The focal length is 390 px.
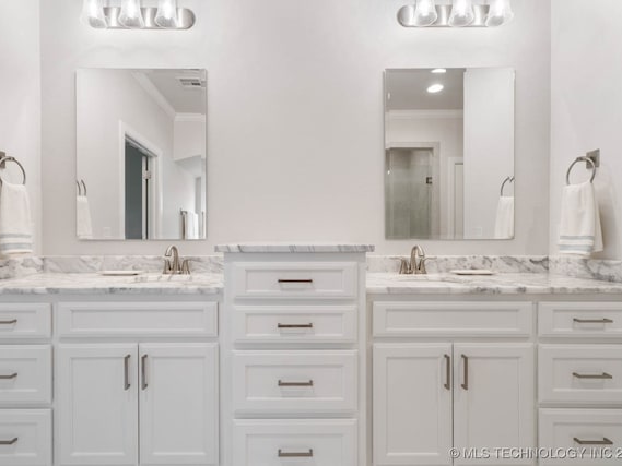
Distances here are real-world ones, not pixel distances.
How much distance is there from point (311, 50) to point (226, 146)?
66 cm

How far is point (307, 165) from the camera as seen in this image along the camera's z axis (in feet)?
6.78

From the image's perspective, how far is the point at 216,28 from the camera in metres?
2.03

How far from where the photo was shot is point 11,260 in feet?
5.90

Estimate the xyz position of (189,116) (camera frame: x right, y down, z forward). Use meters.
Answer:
(-0.63, -0.60, 2.01)

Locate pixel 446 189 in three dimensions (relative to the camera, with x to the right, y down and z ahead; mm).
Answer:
(693, -224, 2045)

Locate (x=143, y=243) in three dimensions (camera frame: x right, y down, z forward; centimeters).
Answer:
(-87, 6, 203)

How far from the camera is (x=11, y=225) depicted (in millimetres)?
1655

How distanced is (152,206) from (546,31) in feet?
7.38

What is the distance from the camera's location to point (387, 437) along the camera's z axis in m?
1.51

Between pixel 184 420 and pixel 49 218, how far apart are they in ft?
4.23

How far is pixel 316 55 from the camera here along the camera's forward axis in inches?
80.8

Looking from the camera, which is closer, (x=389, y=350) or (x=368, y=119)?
(x=389, y=350)

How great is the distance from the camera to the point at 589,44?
72.1 inches

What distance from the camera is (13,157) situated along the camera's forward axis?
179 cm

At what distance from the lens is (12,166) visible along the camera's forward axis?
6.00 ft

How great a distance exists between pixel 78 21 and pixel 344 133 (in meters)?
1.50

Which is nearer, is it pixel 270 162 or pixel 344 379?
pixel 344 379

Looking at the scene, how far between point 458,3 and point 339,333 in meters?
1.72

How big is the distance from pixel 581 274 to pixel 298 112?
1.56m

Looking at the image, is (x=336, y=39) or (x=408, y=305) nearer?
(x=408, y=305)
